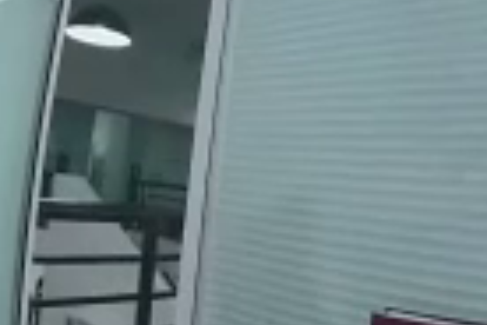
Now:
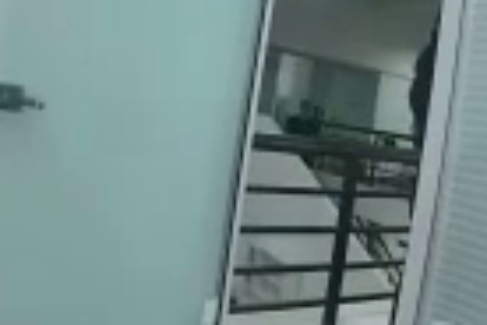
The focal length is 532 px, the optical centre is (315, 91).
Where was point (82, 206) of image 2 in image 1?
out of view
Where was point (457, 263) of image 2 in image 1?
out of view
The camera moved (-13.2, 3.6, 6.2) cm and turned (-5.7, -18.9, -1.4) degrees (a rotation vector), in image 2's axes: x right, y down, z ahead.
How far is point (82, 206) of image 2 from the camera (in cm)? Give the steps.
Same point in image 1: out of view, so can't triangulate
Estimated depth ~ 160.4 cm
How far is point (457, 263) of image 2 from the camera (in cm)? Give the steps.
Same point in image 1: out of view, so can't triangulate
Estimated depth ~ 99.5 cm
